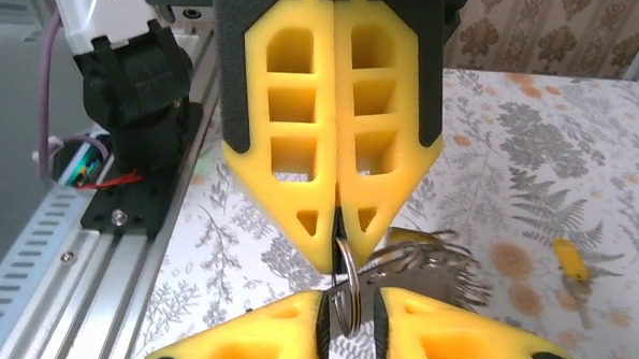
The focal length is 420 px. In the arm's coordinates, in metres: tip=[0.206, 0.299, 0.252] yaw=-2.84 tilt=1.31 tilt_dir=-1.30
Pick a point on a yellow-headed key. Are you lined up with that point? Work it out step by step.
Yellow-headed key: at (569, 262)
Spot straight below the gripper: below the image
Gap right in the image ≈ 0.241 m
Gap up in the image ≈ 0.182 m
Image right, in the arm's axes = (cos(yaw), sin(yaw)) = (cos(-2.84), sin(-2.84)) = (-0.955, -0.297)
Image up, in the arm's axes = (-sin(yaw), cos(yaw)) = (0.297, -0.955)
Move = gap right × image right + gap up × image up = 0.241 × (-0.955, -0.297) + 0.182 × (0.297, -0.955) = (-0.176, -0.245) m
Goal = tip + move = (0.206, 0.299) + (-0.176, -0.245) = (0.030, 0.054) m
Length of the move = √((-0.176)² + (-0.245)²) = 0.302 m
Lined up (within 0.02 m)? 0.302 ≥ 0.02, so no
